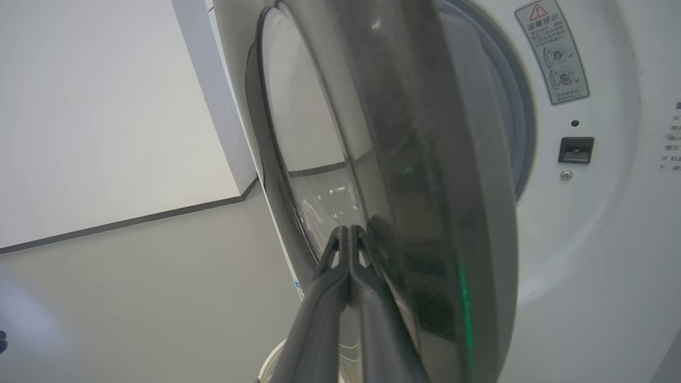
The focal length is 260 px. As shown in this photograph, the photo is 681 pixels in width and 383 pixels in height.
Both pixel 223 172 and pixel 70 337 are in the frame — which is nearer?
pixel 70 337

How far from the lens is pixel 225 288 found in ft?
2.747

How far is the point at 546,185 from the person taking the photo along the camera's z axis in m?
0.211

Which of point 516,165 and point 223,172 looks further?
point 223,172

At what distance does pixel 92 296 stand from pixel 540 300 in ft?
4.339

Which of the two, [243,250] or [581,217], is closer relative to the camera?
[581,217]

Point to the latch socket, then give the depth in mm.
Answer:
(575, 150), 190 mm

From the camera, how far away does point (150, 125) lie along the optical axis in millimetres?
1315

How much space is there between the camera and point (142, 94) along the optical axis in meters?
1.241

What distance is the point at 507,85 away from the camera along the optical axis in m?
0.201

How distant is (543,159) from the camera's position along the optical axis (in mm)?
206

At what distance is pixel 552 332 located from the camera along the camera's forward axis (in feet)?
0.786

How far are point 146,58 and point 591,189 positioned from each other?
159.1cm

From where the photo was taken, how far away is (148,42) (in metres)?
1.161

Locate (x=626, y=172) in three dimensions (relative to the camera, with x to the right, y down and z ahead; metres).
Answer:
(0.194, -0.013, 0.168)

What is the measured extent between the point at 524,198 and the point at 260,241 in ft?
3.252

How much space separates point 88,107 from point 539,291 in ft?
5.931

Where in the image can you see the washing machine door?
[414,159]

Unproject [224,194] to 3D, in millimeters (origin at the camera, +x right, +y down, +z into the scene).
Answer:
(-656, 18, 1498)
